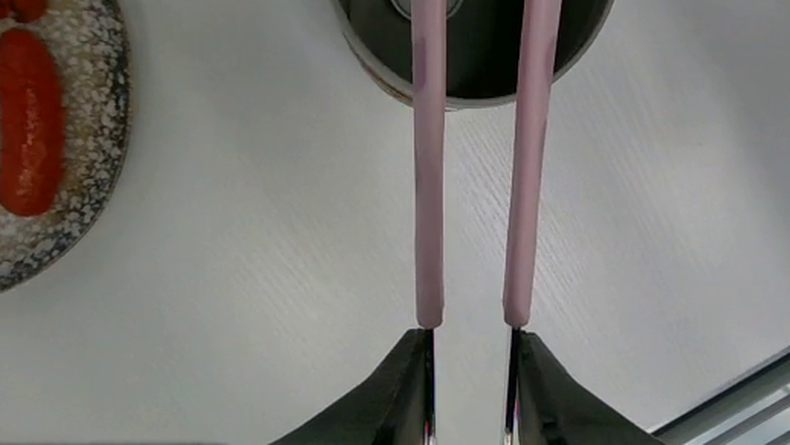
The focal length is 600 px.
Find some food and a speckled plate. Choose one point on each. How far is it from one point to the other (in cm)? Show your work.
Food: pixel (28, 81), depth: about 29.6 cm
Speckled plate: pixel (81, 28), depth: about 31.2 cm
Gap across the image: about 3.7 cm
Depth gap = 31.2 - 29.6 = 1.6 cm
Distance = sqrt(gap across the image^2 + depth gap^2) = sqrt(3.7^2 + 1.6^2) = 4.0 cm
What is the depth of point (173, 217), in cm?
35.1
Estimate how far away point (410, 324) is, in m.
0.391
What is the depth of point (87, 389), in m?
0.368
